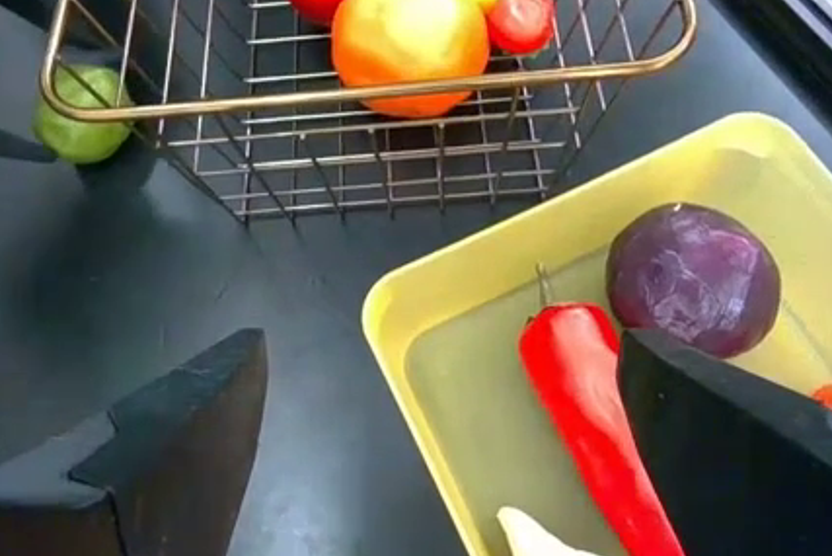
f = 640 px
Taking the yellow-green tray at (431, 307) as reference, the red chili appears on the right side in the photo.
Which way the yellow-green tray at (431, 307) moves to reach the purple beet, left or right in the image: right.
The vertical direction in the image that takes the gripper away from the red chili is up.
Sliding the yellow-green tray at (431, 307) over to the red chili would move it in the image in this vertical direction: down.
